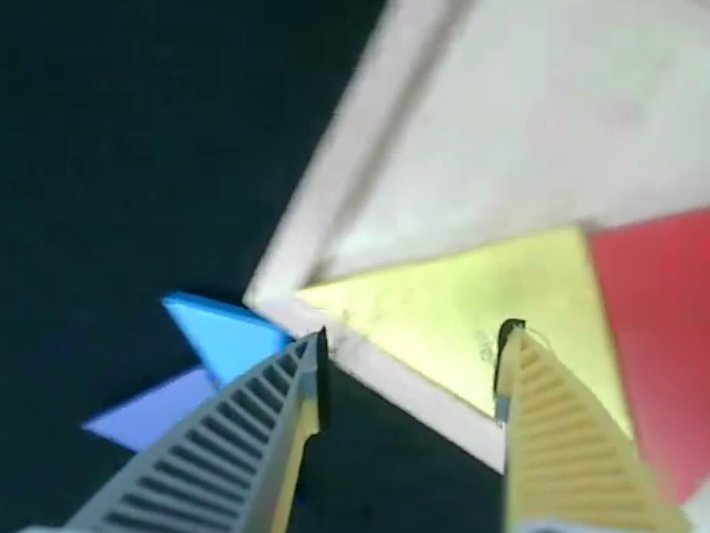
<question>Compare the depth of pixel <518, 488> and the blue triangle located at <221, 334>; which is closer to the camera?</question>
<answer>pixel <518, 488></answer>
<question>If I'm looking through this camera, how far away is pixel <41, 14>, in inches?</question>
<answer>6.6 in</answer>
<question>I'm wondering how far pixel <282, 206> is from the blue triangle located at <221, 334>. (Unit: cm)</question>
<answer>3.8 cm</answer>
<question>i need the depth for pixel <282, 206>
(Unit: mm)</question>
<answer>161 mm</answer>
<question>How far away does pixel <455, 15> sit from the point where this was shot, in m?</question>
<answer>0.138 m</answer>
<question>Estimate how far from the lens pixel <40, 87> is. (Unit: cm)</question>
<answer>17.2 cm</answer>
